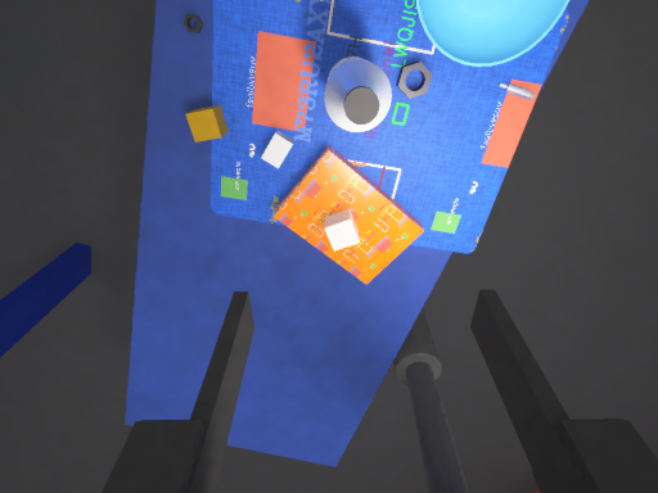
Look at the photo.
The distance from the camera to the block at (x=278, y=149) is 0.514 metres.
The bottle at (x=360, y=96) sits 0.310 metres from the camera.
The distance between the lens and the point at (x=483, y=425) is 2.105 metres.
The nut at (x=424, y=80) lies at a distance from the bottle at (x=360, y=96) of about 0.208 metres.
